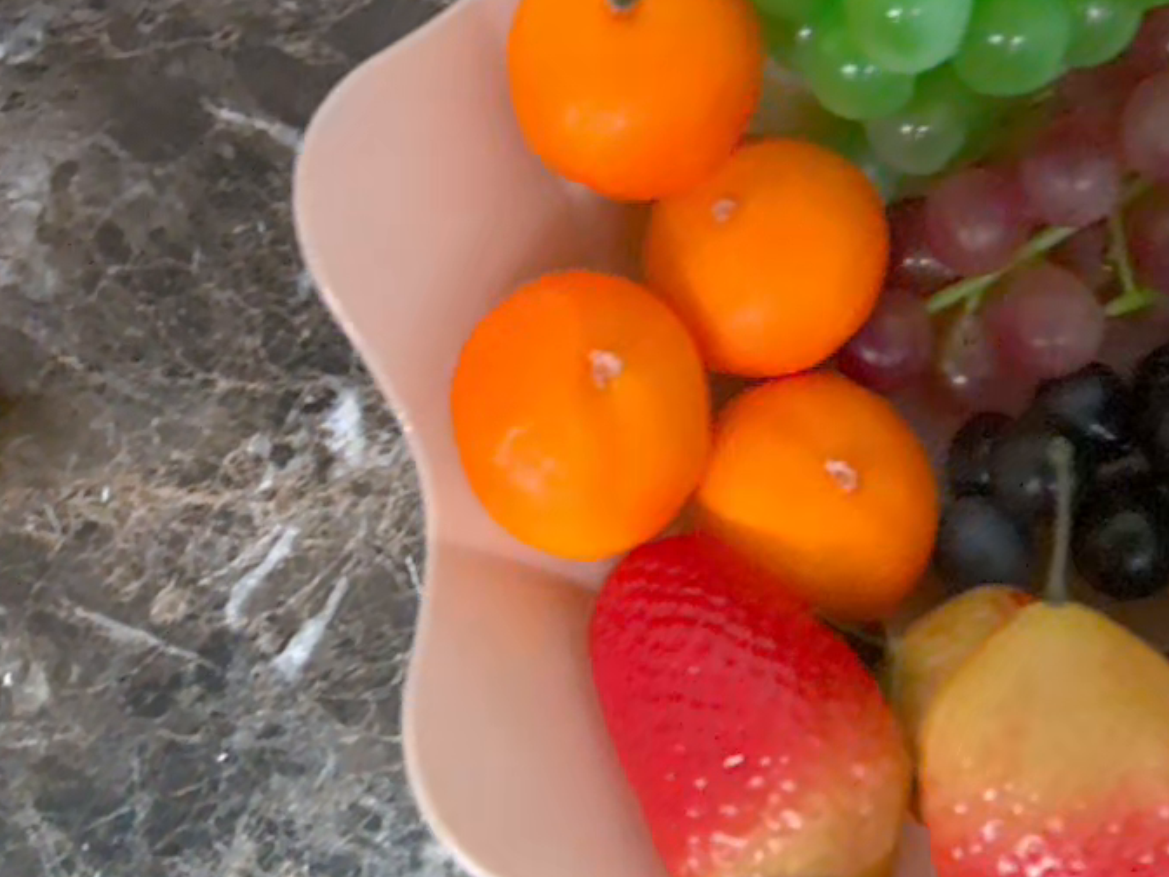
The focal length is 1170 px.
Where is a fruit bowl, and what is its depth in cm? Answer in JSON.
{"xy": [435, 214], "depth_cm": 19.9}
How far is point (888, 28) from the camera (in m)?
0.170
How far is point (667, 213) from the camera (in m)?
0.202
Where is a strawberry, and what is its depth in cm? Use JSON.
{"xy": [748, 723], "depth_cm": 16.9}
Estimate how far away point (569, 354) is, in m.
0.181
